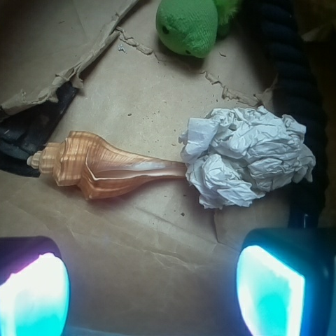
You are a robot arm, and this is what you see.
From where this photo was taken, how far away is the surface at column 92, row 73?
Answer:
11.7 cm
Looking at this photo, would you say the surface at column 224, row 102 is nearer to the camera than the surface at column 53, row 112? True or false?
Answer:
false
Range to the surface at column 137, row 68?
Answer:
12.3 cm
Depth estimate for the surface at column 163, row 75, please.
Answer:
12.5 cm
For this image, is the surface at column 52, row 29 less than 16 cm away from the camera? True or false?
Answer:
true
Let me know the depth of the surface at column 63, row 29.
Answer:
11.6 cm
